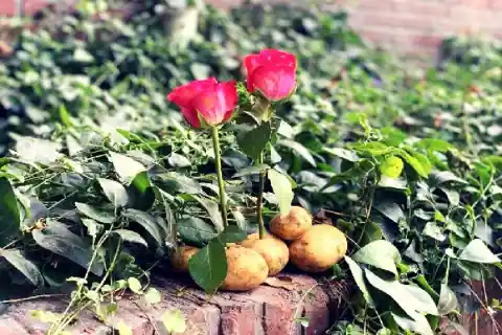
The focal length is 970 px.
**Question:** Not the length, the width: how wide is the potato located at (318, 248), in inches?
**Answer:** 1.9in

**Question:** distance the red rose located at (205, 102) and the green leaf located at (404, 295)
In inches, please.
**Answer:** 11.8in

**Question:** The length of the red rose located at (205, 102) is what, in inches?
**Answer:** 2.6in

**Question:** What is the longest dimension of the rose petal located at (189, 91), in inches?
**Answer:** 1.9in

